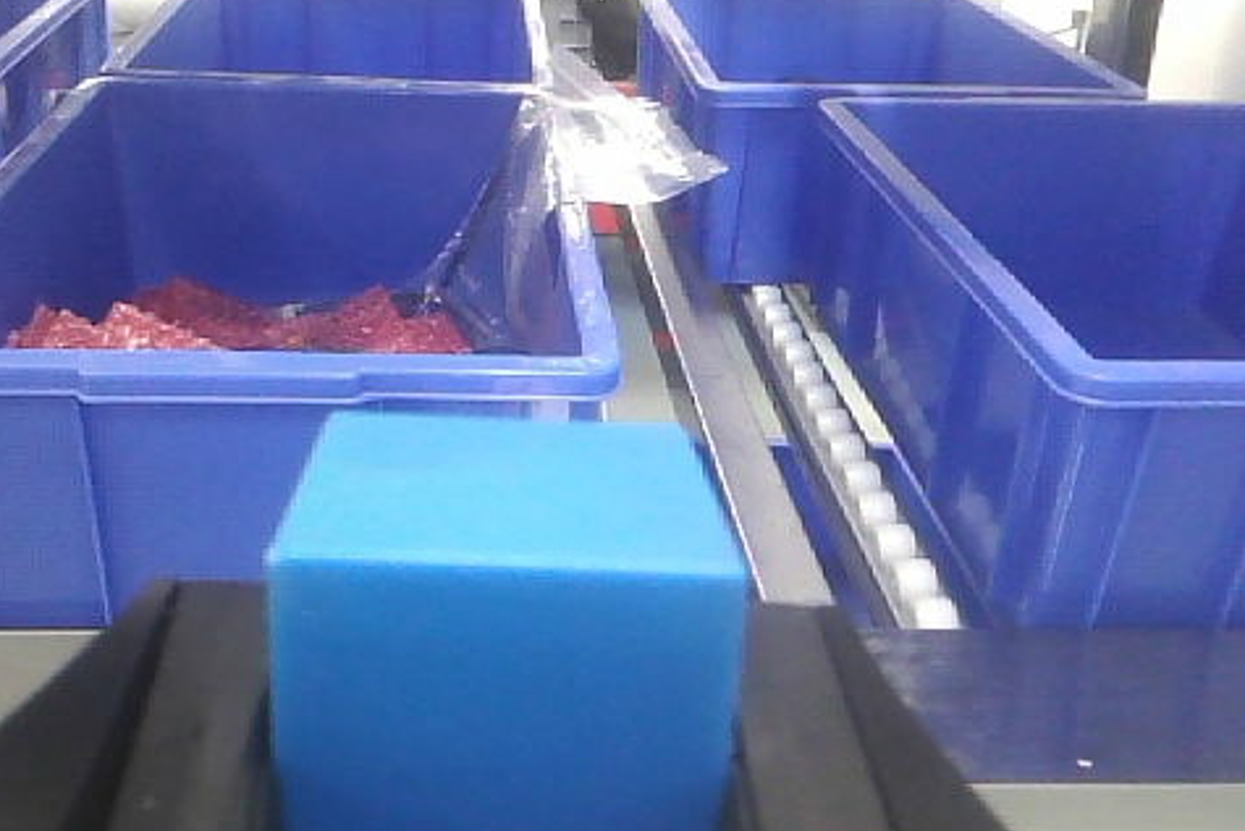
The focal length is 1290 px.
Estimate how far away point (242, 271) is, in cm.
102.5
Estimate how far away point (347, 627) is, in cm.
9.0
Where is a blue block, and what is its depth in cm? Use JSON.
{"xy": [504, 677], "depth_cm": 9.2}
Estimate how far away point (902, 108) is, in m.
0.975
